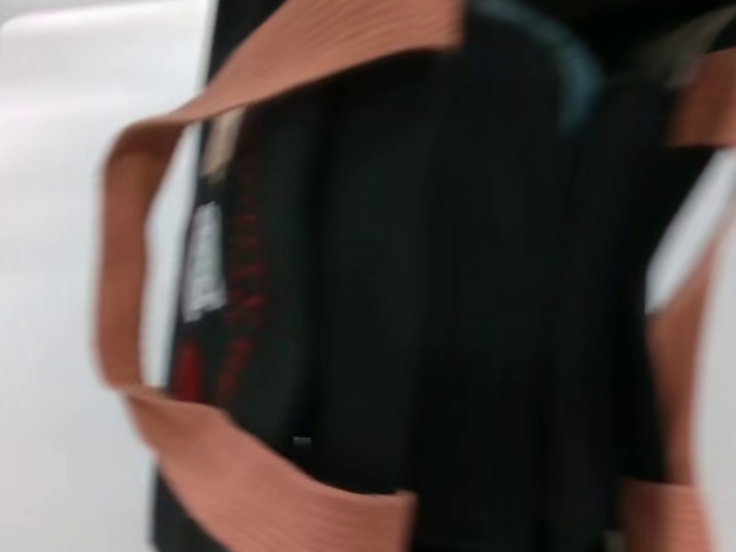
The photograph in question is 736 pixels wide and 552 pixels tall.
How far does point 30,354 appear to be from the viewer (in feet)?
1.560

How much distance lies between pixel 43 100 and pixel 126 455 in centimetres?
36.6

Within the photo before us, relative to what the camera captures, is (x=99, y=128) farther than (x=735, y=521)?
Yes

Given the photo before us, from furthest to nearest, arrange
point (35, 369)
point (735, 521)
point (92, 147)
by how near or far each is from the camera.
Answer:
point (92, 147) → point (35, 369) → point (735, 521)

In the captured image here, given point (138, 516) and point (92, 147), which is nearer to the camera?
point (138, 516)

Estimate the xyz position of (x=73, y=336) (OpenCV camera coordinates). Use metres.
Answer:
(-0.171, 0.036, 0.485)

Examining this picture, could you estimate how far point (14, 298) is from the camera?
0.508 metres

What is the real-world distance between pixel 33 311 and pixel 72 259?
4.7cm

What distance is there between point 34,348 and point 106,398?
6.1 centimetres

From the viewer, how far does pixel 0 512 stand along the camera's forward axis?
0.400m

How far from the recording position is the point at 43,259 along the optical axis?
21.04 inches

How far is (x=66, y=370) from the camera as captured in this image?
466 millimetres

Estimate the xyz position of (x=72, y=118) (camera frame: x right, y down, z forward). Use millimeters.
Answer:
(-230, -123, 654)

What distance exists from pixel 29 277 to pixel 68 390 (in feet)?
0.338

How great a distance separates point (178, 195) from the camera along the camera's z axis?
1.919ft

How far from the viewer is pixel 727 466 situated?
1.362 feet

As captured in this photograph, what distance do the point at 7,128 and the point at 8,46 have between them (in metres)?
0.133

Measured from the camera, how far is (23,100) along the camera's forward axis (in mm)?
672

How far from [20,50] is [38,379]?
387 millimetres

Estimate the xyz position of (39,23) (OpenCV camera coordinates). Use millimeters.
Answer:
(-297, -229, 764)

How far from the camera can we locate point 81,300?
1.661 ft

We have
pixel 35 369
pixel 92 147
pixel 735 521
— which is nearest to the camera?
pixel 735 521
